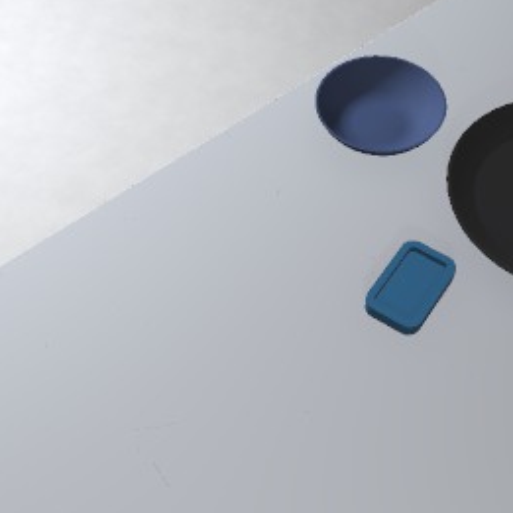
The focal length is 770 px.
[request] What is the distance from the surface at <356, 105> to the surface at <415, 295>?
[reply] 27.7 cm.
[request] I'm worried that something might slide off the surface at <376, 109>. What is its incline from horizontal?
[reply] 1 deg.
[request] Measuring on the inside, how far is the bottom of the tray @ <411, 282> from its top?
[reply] 0.8 cm.
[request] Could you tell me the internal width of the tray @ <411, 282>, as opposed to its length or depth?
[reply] 4.6 cm.
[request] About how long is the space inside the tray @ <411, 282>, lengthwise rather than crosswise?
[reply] 8.1 cm.
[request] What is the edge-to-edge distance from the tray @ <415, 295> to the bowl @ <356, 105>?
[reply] 10.7 cm.
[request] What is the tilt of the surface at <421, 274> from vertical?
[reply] 90 deg.
